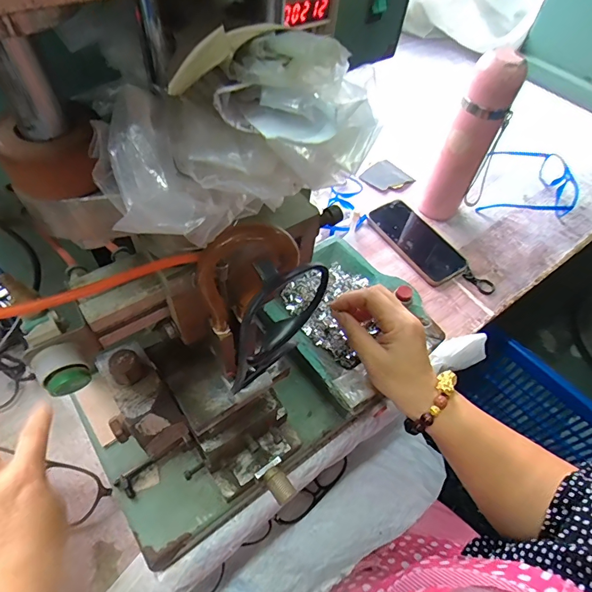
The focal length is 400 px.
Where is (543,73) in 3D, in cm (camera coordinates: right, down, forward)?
(61.1, -54.9, 98.8)

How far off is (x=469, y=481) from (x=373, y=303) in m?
0.19

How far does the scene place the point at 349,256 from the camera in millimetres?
506

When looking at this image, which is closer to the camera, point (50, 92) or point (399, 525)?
point (50, 92)

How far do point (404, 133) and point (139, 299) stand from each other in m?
0.72

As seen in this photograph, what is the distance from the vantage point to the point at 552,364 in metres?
1.43

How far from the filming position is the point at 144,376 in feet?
0.87

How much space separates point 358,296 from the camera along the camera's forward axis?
38.4cm

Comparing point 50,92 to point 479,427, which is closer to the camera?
point 50,92

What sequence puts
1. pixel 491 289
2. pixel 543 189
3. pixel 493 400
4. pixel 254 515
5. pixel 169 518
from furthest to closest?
pixel 493 400 → pixel 543 189 → pixel 491 289 → pixel 254 515 → pixel 169 518

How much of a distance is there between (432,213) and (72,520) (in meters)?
0.63

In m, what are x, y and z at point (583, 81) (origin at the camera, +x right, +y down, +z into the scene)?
(0.670, -0.500, 0.933)

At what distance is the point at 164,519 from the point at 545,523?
0.32 m

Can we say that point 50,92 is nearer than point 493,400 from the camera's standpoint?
Yes

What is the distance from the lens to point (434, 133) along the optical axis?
620mm

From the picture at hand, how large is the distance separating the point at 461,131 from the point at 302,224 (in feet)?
1.44

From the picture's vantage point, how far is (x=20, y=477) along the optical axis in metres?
0.31

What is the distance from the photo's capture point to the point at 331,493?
1.927ft

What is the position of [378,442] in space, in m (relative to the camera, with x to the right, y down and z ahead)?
(0.134, 0.238, 0.648)

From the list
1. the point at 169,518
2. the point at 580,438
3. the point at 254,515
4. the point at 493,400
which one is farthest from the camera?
the point at 493,400

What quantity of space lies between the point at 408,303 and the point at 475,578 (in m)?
0.27

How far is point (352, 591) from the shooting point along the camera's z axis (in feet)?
1.25

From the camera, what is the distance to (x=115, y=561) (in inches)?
14.26
